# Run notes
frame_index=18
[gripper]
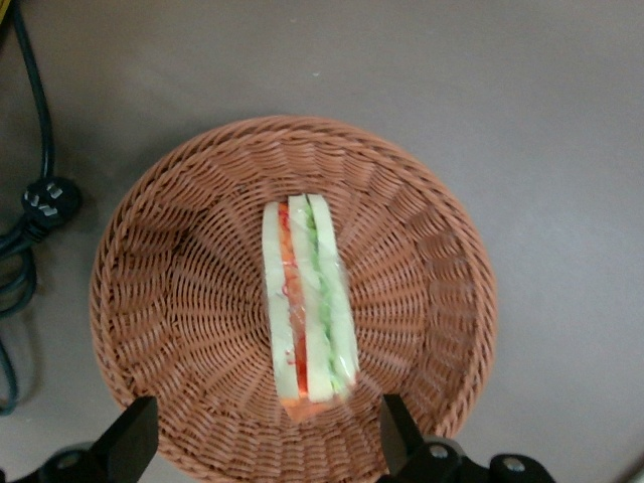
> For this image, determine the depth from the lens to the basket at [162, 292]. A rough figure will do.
32 centimetres
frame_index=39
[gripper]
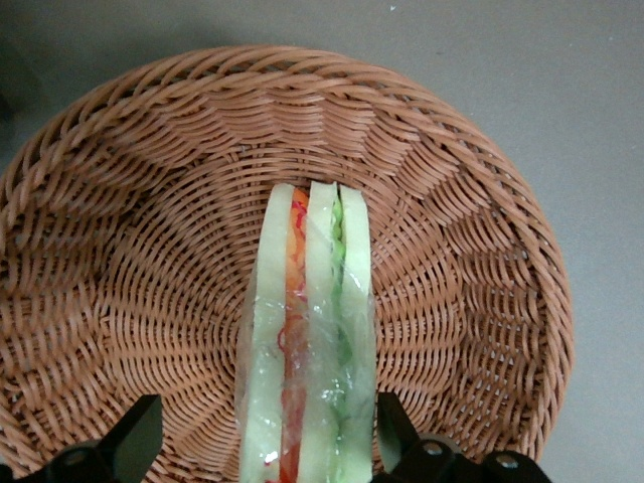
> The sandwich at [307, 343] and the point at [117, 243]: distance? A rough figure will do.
13 centimetres
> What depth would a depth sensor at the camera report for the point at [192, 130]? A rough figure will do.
18 centimetres
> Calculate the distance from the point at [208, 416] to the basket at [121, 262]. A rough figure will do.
11 centimetres
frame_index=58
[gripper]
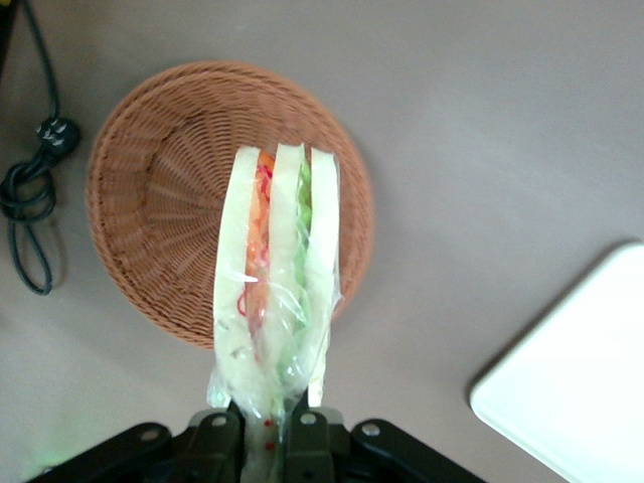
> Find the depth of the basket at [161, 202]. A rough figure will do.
43 centimetres
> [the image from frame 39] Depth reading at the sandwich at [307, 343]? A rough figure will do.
15 centimetres
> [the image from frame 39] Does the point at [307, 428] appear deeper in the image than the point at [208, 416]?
No
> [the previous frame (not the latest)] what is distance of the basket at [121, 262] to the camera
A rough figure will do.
22 centimetres
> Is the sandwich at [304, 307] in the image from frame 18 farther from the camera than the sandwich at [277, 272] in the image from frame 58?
Yes
